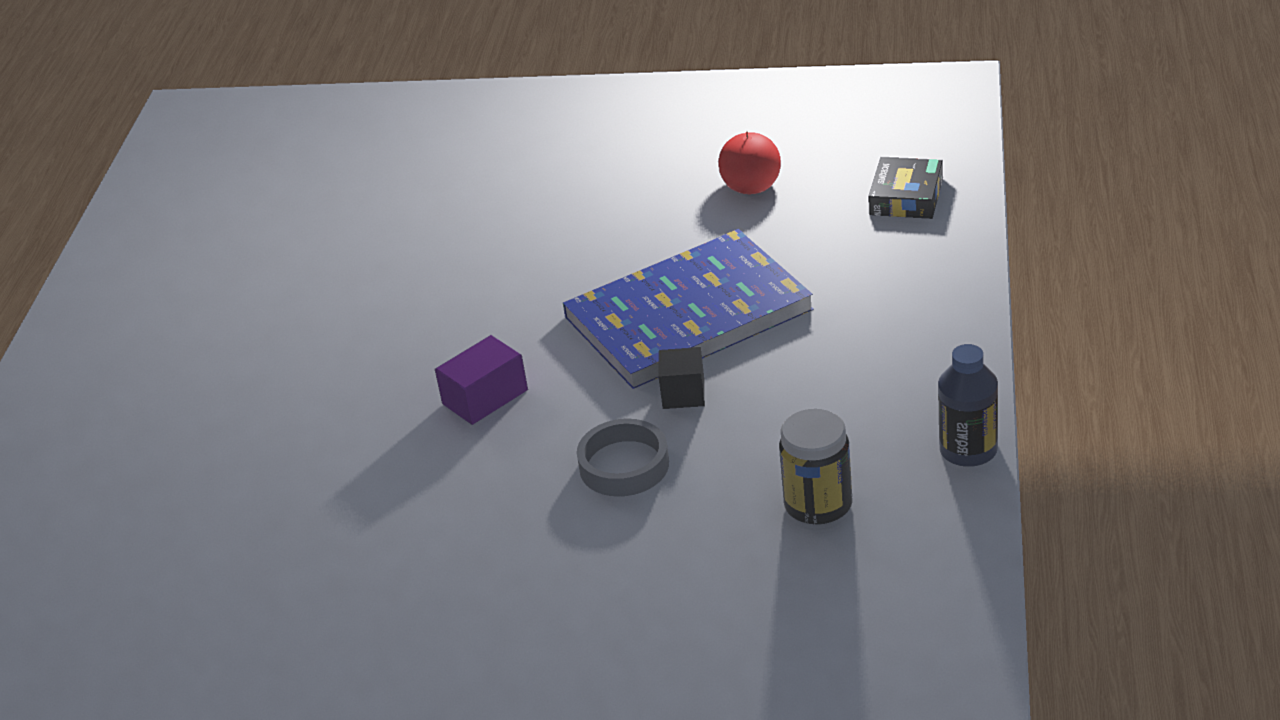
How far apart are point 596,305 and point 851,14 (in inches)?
92.05

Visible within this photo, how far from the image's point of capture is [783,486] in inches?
77.53

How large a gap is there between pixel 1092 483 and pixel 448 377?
141.1 cm

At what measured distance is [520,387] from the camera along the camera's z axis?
2.17m

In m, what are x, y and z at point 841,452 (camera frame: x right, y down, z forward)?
(0.191, 0.088, 1.929)

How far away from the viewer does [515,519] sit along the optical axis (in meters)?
2.03

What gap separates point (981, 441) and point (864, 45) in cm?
244.4

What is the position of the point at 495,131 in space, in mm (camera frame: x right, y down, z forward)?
(-185, -292, 2603)

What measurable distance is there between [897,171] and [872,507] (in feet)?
1.79

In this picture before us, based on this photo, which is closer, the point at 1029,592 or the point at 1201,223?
the point at 1029,592

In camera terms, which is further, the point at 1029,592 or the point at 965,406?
the point at 1029,592

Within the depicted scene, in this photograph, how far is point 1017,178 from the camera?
3874 mm

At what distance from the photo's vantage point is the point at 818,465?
1920mm

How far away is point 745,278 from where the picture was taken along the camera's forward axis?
89.10 inches

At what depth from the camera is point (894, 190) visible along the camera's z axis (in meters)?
2.36

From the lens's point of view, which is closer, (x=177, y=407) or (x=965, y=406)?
(x=965, y=406)

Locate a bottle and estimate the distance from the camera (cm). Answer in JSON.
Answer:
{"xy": [968, 409], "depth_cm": 197.0}

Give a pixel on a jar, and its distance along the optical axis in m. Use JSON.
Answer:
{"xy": [815, 466], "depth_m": 1.920}

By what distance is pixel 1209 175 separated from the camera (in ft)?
12.52
